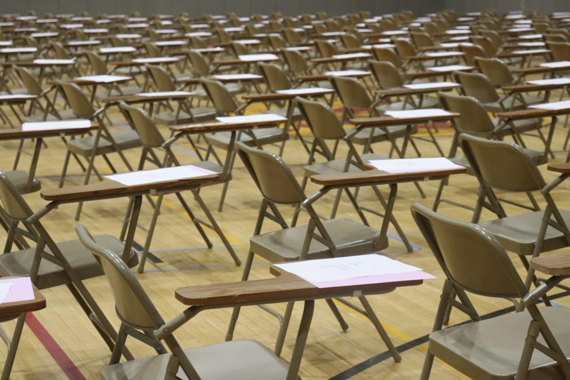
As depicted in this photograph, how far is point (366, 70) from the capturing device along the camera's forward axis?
10.8 m

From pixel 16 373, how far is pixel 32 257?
0.52 m

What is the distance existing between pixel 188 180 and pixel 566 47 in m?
7.20

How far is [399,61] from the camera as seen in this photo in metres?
9.62

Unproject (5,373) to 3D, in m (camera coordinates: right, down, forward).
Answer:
(-1.21, 0.79, 3.34)

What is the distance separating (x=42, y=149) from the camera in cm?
847

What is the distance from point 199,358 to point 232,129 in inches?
101

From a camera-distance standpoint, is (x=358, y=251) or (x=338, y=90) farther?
(x=338, y=90)

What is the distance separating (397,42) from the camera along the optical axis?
1075 cm

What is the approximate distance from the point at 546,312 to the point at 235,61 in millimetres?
6497

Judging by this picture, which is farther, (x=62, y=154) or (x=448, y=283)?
(x=62, y=154)

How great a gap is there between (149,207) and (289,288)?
4.23 metres

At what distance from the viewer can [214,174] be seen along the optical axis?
3.60m

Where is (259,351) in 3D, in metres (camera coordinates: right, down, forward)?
(-0.09, 0.53, 2.56)

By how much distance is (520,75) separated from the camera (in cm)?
912

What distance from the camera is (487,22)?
48.8 feet

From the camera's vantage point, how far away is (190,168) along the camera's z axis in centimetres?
383

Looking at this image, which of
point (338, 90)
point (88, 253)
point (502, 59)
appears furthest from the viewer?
point (502, 59)

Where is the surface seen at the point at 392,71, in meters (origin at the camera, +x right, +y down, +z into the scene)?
(1.09, -1.20, 7.84)

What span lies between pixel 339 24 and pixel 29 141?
881 cm

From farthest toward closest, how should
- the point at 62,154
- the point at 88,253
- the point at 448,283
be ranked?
the point at 62,154 > the point at 88,253 > the point at 448,283

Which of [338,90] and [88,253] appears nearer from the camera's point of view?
[88,253]

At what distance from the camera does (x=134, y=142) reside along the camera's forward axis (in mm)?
6125
